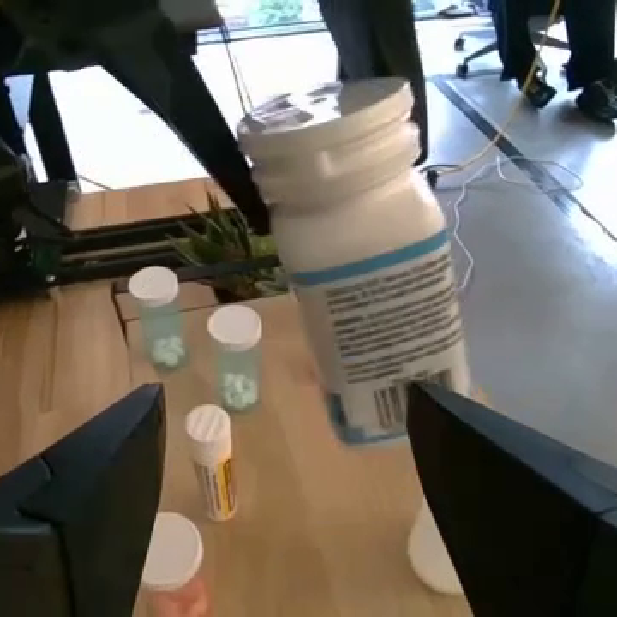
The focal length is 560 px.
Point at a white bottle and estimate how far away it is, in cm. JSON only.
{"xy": [328, 137], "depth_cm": 10.4}
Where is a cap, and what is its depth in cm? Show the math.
Pixel: (233, 319)
Edge pixels: (208, 328), (261, 328)
Size in the image = 261 - 208 = 53 px
True size ≈ 2.6 cm
Distance = focal length * true size / size in the image = 560 * 2.6 / 53 = 27.5 cm
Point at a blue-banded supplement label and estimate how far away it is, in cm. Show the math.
Pixel: (377, 302)
Edge pixels: (319, 363), (460, 323)
Size in the image = sqrt((460 - 319)^2 + (363 - 323)^2) = 147 px
True size ≈ 3.3 cm
Distance = focal length * true size / size in the image = 560 * 3.3 / 147 = 12.6 cm
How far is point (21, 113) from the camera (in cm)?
89.1
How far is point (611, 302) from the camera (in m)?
1.715
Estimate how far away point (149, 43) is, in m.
0.130
